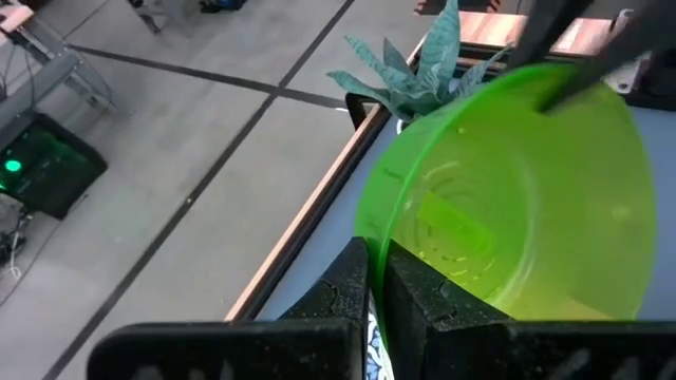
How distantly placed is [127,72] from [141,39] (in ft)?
1.904

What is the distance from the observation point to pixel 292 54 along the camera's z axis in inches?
100.89

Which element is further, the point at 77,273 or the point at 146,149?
the point at 146,149

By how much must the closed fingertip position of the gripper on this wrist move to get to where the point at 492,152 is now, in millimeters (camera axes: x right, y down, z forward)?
(53, -36, 31)

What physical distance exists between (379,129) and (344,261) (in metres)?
0.564

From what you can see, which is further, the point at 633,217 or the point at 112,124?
the point at 112,124

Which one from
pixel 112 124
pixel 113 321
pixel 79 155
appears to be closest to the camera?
pixel 113 321

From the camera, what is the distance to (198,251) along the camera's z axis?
5.902 feet

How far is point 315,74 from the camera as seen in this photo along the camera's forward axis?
2332 millimetres

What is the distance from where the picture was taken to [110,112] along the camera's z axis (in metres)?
2.945

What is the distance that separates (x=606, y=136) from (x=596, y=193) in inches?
1.05

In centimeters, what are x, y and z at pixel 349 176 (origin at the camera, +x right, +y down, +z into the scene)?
(1.4, -3.1, 59.9)

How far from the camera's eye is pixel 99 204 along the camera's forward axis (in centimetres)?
228.8

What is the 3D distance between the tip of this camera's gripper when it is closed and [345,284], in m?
0.039

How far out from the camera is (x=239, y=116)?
233.7 centimetres

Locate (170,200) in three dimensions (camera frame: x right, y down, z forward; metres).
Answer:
(-1.043, 0.034, 2.088)

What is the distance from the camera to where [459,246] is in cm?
15.1

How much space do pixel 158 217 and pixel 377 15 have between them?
2.040 metres

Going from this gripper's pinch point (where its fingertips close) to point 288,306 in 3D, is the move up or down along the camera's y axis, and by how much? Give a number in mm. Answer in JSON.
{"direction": "down", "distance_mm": 148}

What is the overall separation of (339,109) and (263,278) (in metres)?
1.666

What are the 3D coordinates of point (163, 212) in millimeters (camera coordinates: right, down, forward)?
(-1069, 110, 2049)

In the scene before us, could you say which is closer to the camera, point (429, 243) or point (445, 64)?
point (429, 243)

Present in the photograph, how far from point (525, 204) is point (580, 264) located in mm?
35

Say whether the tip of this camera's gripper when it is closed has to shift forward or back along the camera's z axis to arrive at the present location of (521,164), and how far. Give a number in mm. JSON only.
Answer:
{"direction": "forward", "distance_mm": 34}

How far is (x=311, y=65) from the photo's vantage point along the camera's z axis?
2404 millimetres

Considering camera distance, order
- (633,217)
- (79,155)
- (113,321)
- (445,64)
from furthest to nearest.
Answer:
(79,155), (113,321), (445,64), (633,217)

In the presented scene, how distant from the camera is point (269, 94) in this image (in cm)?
236.9
